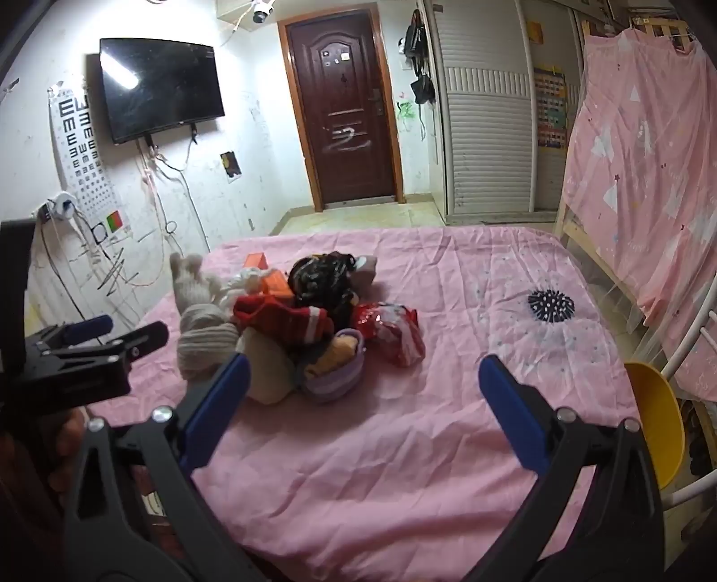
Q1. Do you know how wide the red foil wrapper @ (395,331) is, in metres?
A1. 0.039

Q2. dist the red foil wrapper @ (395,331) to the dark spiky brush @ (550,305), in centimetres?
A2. 16.7

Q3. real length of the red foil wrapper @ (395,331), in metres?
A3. 0.066

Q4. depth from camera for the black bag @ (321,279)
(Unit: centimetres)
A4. 24.4

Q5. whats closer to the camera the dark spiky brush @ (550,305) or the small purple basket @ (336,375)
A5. small purple basket

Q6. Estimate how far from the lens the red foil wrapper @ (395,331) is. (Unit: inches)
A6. 8.1

